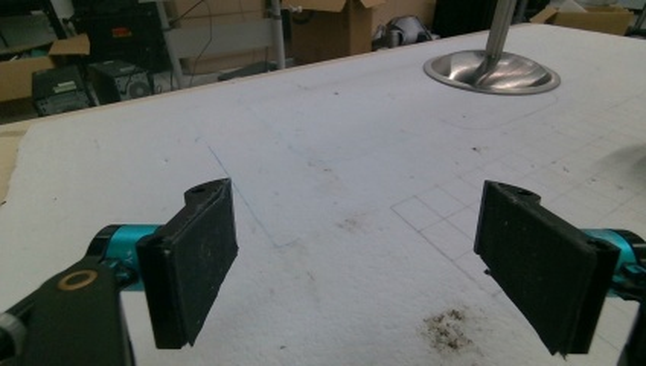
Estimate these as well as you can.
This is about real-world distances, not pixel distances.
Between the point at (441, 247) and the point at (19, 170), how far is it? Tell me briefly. Around 298mm.
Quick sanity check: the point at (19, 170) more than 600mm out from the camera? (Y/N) N
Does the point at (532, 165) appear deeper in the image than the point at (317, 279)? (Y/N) Y
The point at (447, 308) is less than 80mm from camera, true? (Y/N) N
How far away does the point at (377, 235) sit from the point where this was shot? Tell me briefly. Roughly 182mm from the viewpoint.
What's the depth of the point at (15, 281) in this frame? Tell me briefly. Somewhere near 162mm.
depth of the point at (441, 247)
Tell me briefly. I'd estimate 174mm.
